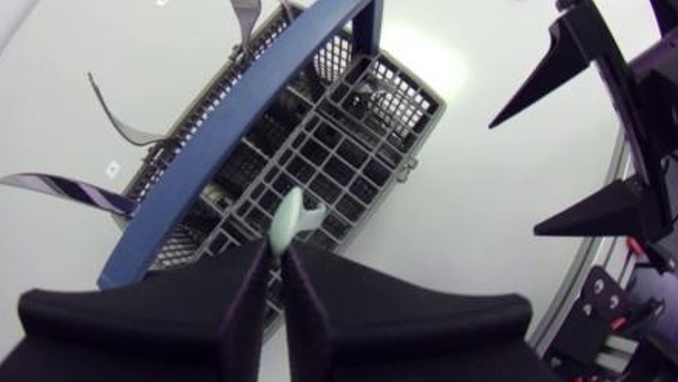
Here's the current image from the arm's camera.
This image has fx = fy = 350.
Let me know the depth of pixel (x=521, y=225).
350 mm.
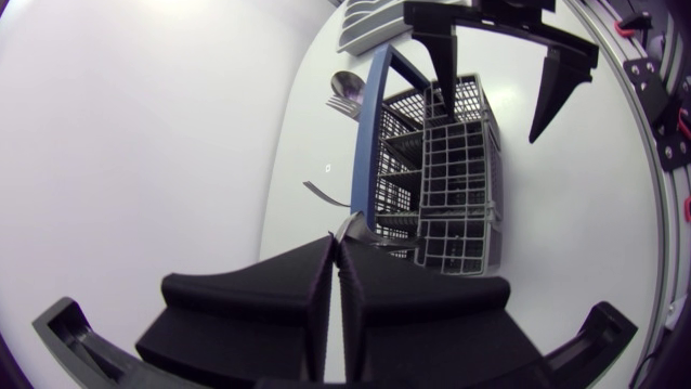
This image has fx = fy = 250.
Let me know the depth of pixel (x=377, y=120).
184 mm.
